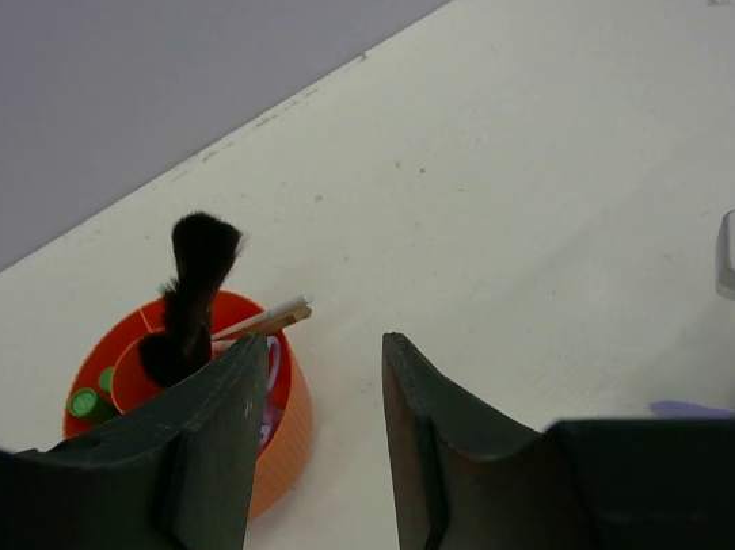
my fingertips and the black brush at <193, 300>: how far apart, in inches? Roughly is fine. Answer in JSON.
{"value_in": 4}
gripper has to go right for the tub at <294, 421>? Answer in JSON.
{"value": false}
Compute the distance along the gripper's forward axis from the finger tips to the tub at <294, 421>. Use inches. Roughly is fine. Answer in JSON.
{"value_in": 2}
